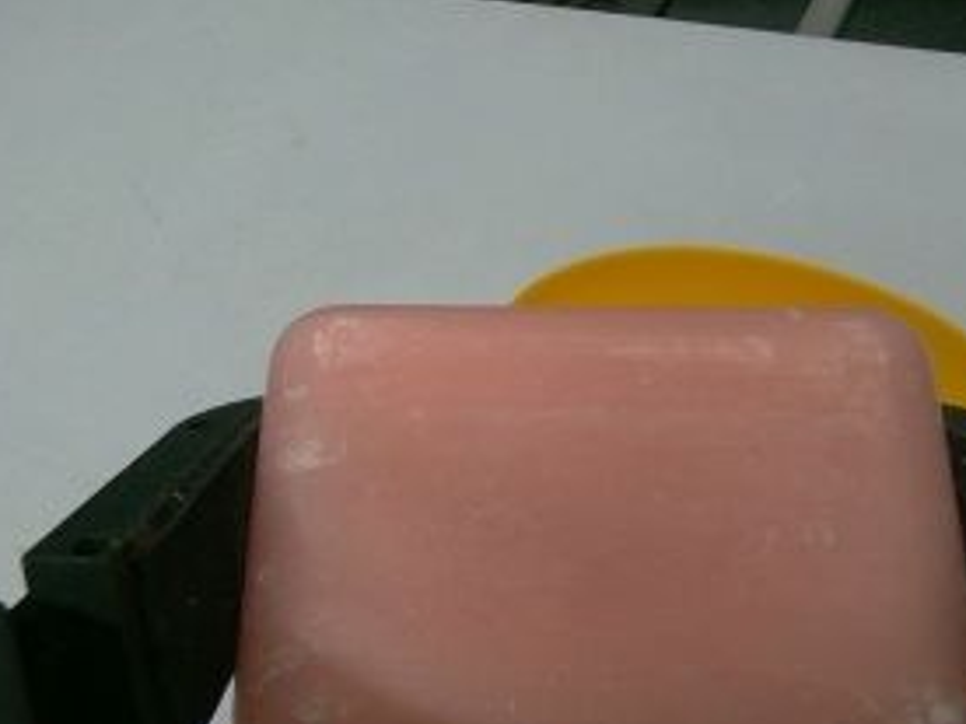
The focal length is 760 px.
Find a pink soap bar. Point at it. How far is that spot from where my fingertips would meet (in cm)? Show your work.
Where the fingertips would meet: at (586, 470), depth ≈ 11.2 cm
Pink soap bar: at (607, 575), depth ≈ 7.7 cm
Forward = object depth - fingertip depth = 7.7 - 11.2 = -3.5 cm
Right of the fingertips ≈ -0.1 cm
Down from the fingertips ≈ 0.8 cm
Total distance = √(forward² + right² + down²) = √((-3.5)² + (-0.1)² + 0.8²) = 3.6 cm
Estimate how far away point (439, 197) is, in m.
0.31
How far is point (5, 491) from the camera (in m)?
0.27
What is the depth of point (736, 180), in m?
0.29
